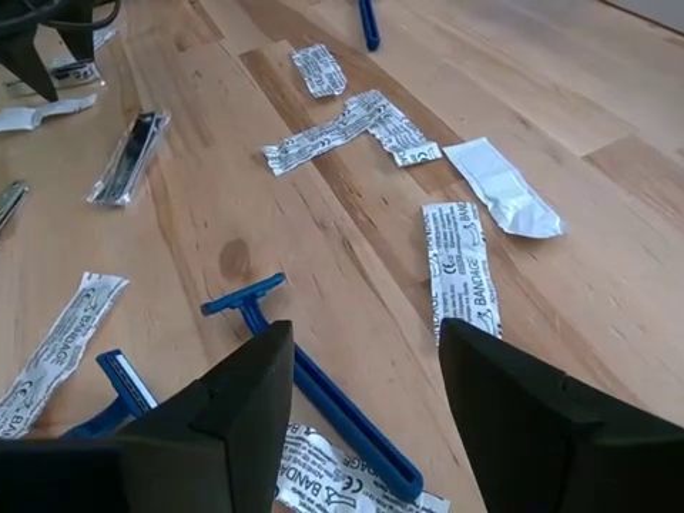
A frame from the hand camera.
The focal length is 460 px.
How far left or right of the fingertips is the blue razor @ <321, 392>? (Unit: millimeters) Write numbers in words. left: fourteen millimetres
what's the forward distance to the blue razor @ <321, 392> from the fingertips along the approach axis
(Unit: millimeters) Write numbers in words. fifty-seven millimetres
